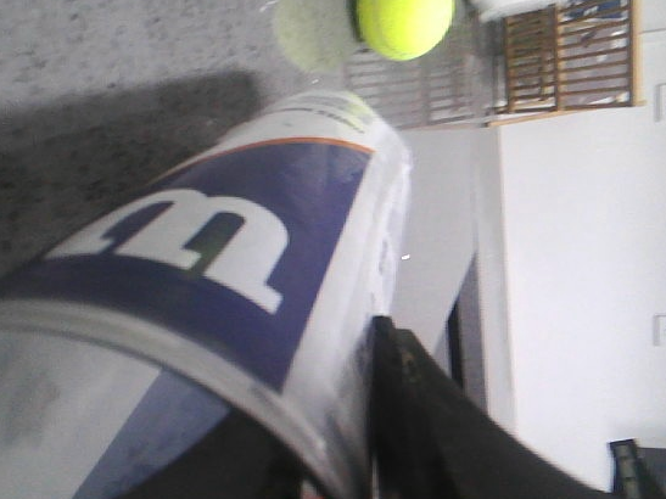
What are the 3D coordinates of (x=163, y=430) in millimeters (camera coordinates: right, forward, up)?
(-38, 135, -40)

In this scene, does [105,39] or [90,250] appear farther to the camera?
[105,39]

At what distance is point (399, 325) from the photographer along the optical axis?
490 mm

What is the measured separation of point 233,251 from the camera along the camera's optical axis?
104mm

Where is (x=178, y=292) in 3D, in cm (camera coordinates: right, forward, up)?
(-2.3, 8.8, -0.6)

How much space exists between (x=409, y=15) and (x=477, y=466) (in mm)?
359

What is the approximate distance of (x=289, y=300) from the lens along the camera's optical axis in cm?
10.1

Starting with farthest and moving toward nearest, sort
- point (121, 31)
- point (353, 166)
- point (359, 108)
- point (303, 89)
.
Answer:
point (303, 89), point (359, 108), point (121, 31), point (353, 166)

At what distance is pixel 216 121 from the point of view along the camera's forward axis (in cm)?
23.2

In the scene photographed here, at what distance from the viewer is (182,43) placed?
211 millimetres

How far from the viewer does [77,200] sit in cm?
16.5

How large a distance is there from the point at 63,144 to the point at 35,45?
0.025 meters

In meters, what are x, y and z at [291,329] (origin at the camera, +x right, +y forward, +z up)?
(-0.007, 0.096, -0.013)

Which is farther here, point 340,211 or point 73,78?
point 73,78

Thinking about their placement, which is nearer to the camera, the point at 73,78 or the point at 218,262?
the point at 218,262

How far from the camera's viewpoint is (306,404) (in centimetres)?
8.7

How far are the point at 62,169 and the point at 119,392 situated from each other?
0.063m

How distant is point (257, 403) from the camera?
0.268 feet

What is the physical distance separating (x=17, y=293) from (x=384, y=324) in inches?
2.71

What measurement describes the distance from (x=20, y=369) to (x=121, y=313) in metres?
0.059

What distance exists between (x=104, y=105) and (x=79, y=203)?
0.102 feet

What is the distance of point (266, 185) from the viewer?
0.424ft

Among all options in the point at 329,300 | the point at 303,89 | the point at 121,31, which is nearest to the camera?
the point at 329,300
